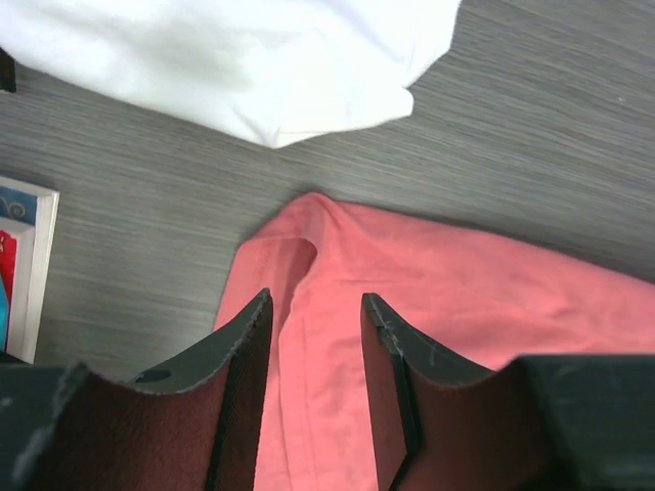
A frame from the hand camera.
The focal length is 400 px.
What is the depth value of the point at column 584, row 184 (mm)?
about 282 mm
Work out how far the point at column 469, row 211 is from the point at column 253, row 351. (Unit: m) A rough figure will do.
about 0.21 m
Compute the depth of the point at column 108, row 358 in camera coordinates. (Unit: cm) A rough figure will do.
about 27 cm
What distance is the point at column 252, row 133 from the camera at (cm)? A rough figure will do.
about 22 cm
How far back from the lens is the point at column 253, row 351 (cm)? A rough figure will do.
about 10 cm
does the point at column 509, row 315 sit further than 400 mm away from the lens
no
